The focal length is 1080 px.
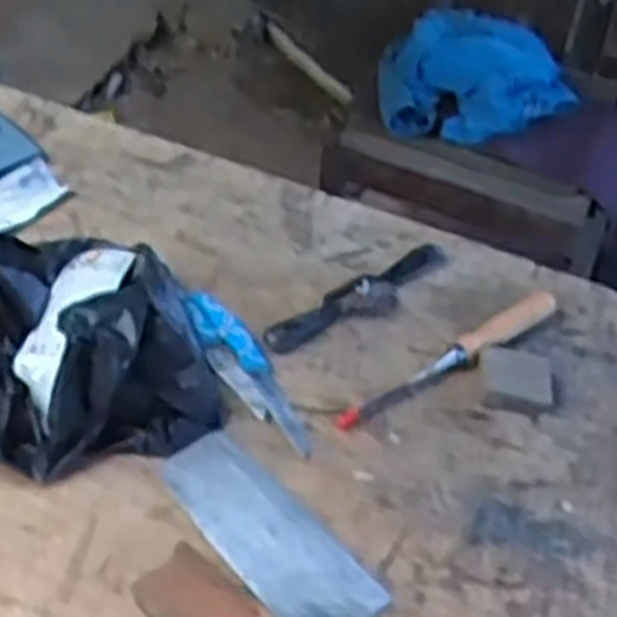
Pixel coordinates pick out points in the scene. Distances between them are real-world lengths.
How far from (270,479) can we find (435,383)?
0.553 ft

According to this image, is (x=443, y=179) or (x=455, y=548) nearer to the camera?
(x=455, y=548)

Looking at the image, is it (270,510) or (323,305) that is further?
(323,305)

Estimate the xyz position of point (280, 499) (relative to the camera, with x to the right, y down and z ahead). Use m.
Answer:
(-0.021, 0.140, 0.818)

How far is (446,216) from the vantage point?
68.60 inches

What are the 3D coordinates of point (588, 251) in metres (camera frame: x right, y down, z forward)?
(0.441, -0.091, 1.703)

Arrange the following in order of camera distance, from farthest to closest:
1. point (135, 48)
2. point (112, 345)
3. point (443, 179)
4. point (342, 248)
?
point (135, 48) → point (443, 179) → point (342, 248) → point (112, 345)

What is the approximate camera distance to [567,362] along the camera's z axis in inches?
37.31

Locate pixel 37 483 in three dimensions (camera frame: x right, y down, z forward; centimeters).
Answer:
(-19.5, 12.4, 79.4)

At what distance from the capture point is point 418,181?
1720mm

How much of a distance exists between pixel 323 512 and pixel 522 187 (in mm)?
1009

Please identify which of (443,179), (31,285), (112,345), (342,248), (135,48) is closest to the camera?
(112,345)

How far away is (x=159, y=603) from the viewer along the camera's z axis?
2.378ft

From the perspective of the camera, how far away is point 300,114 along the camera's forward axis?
2.778 metres

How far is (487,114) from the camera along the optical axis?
68.64 inches

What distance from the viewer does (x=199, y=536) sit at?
784mm

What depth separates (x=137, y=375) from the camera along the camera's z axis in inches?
31.70

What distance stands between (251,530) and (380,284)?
275 mm

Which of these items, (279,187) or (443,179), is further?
(443,179)

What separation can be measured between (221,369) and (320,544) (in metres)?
0.173

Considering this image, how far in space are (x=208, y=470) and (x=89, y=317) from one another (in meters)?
0.147

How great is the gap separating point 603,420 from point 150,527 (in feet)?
1.245

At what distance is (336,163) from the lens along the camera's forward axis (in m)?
1.732
